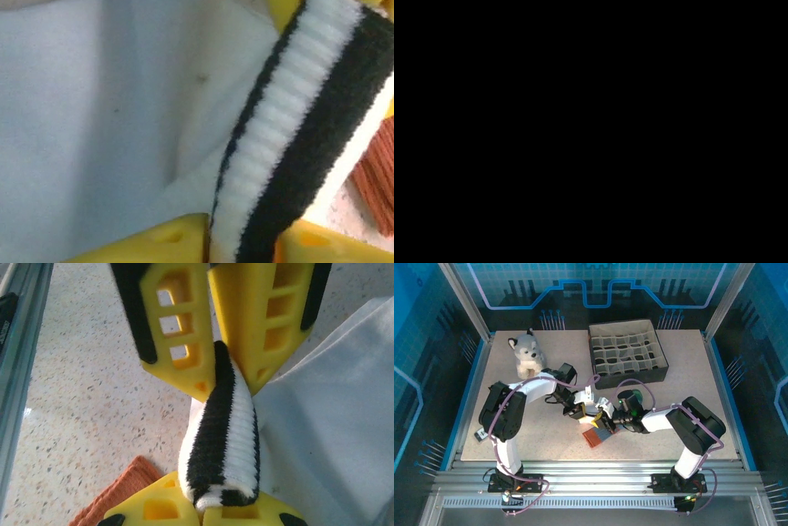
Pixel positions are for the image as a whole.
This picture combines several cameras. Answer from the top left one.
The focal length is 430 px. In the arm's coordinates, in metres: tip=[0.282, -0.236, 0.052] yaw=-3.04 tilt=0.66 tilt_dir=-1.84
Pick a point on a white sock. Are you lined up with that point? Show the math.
White sock: at (37, 151)
Where the gripper would land if lowered vertically: (240, 241)
Error right in the image ≈ -0.048 m
Error up in the image ≈ 0.018 m
Image right, in the arm's axes = (cos(yaw), sin(yaw)) = (cos(-3.04), sin(-3.04)) = (-0.995, -0.101)
Image up, in the arm's axes = (-sin(yaw), cos(yaw)) = (0.101, -0.995)
Move = error right · image right + error up · image up = -0.048 · (-0.995, -0.101) + 0.018 · (0.101, -0.995) = (0.050, -0.013) m
New position = tip + move = (0.282, -0.236) + (0.050, -0.013) = (0.332, -0.249) m
Distance to move = √(0.050² + (-0.013)²) = 0.052 m
Lined up (within 0.02 m)? 0.052 ≥ 0.02, so no
